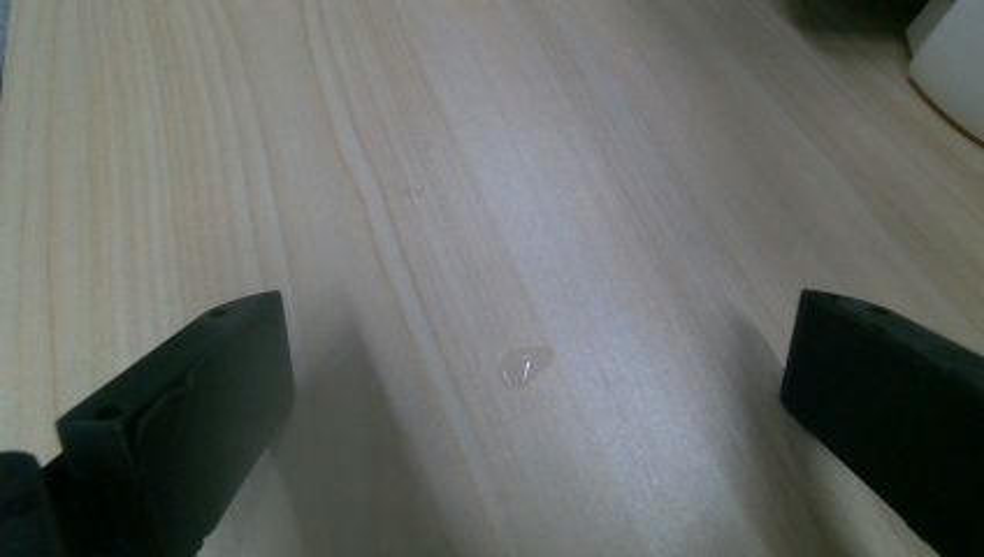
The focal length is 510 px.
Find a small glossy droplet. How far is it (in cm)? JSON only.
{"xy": [527, 360], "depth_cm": 10.0}
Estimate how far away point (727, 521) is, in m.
0.086
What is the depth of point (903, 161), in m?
0.122
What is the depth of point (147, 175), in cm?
12.1
